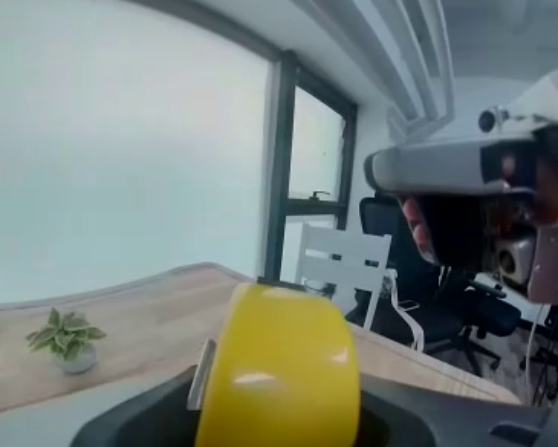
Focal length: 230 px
Q1. Give me the range from the camera to the case at (274, 397).
A1. Around 54 millimeters

Q2. Need depth of the spot at pixel (66, 285) from the camera.
A2. Around 594 millimeters

Q3. Could you estimate how far the spot at pixel (306, 152) is from the camera?
A3. Around 1516 millimeters

Q4. Find the distance between the spot at pixel (265, 101) and the camera.
A4. Around 1219 millimeters

